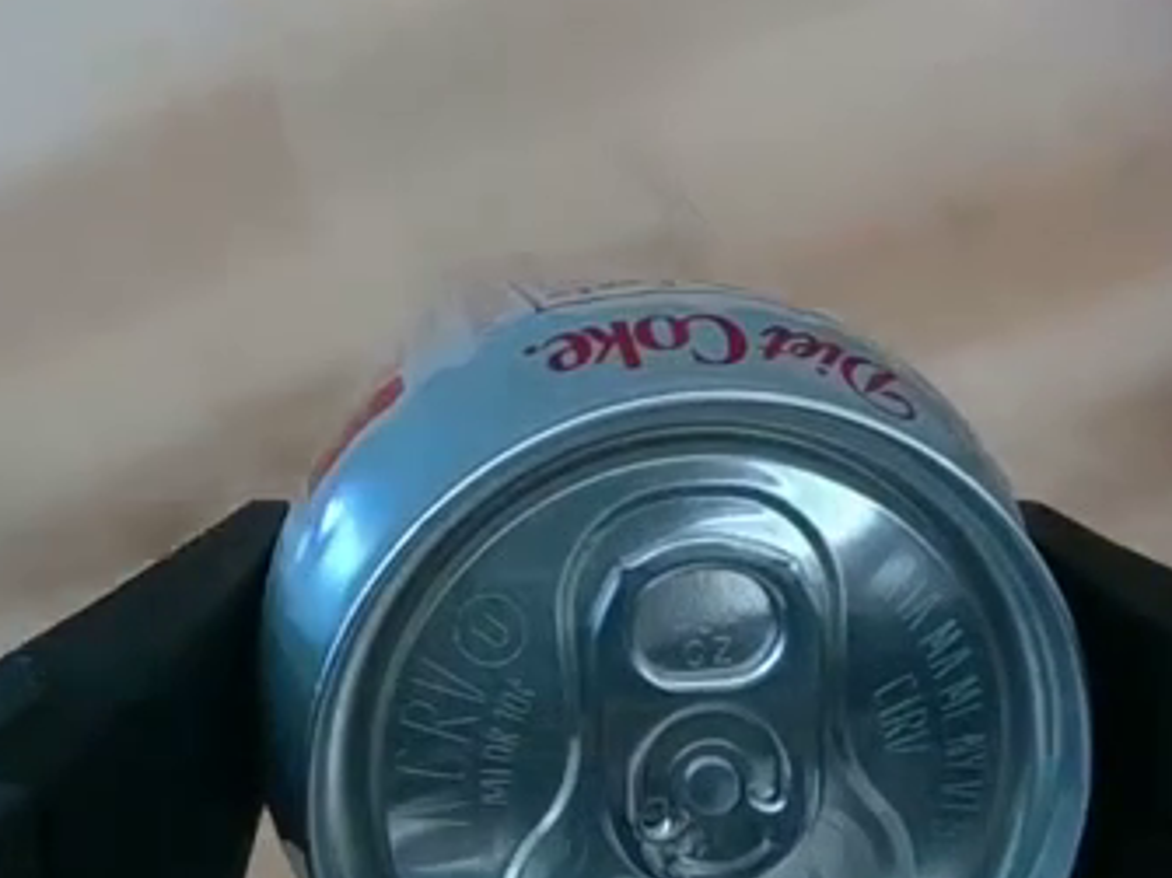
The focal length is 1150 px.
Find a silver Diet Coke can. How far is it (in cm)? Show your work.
Position in the image: (676, 694)
Edges: (264, 647), (1075, 647)
Size in pixels = 1075 - 264 = 811 px
Physical size: about 6.0 cm
Distance = focal length * physical size / size in pixels = 1150 * 6.0 / 811 = 8.5 cm
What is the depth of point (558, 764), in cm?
8.1
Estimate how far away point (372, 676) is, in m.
0.077
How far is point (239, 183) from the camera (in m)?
0.288
